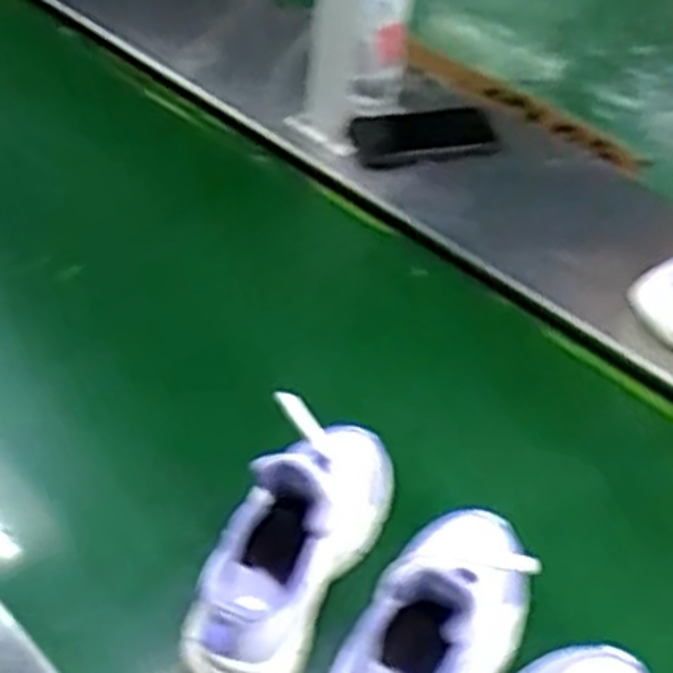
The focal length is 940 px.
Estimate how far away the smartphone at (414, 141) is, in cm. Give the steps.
Edges: (351, 143), (494, 129)
Real span parallel to the image plane ~ 16.3 cm
Span in the image = sqrt((494 - 351)**2 + (143 - 129)**2) = 144 px
Depth = focal length * real span / span in the image = 940 * 16.3 / 144 = 106.4 cm
